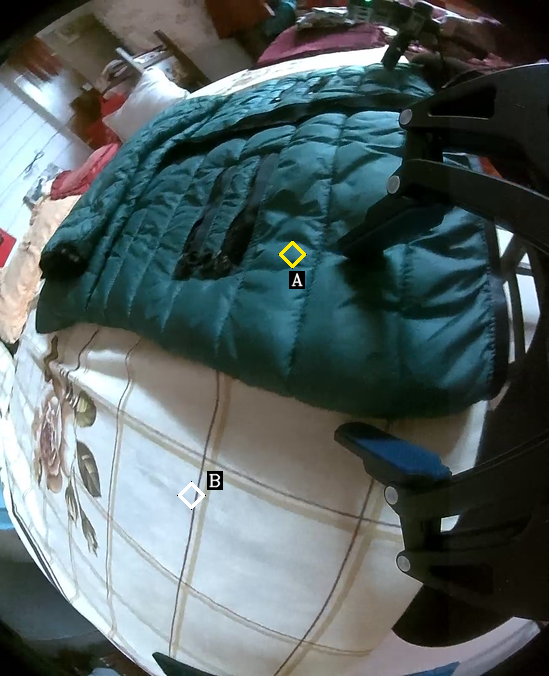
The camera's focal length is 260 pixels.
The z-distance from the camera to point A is 12.4 cm.
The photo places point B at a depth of 13.9 cm.
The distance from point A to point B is 15.6 cm.
